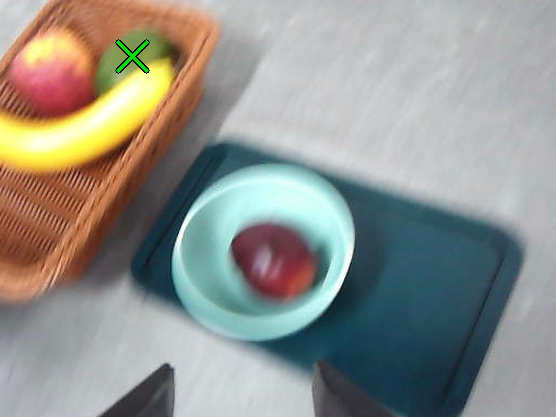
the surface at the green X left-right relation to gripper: left
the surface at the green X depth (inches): 16.4
